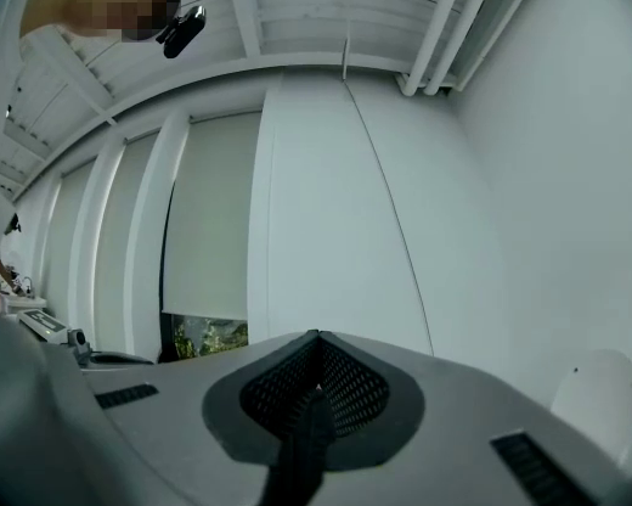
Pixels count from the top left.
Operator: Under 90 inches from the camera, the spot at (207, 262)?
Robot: yep
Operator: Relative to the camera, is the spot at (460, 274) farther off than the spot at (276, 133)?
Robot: nope
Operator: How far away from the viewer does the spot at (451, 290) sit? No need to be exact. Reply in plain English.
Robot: Roughly 32 inches.
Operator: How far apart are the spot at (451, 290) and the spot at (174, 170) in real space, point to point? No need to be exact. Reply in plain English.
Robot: It comes to 79 inches.
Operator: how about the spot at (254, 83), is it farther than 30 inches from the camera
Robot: yep
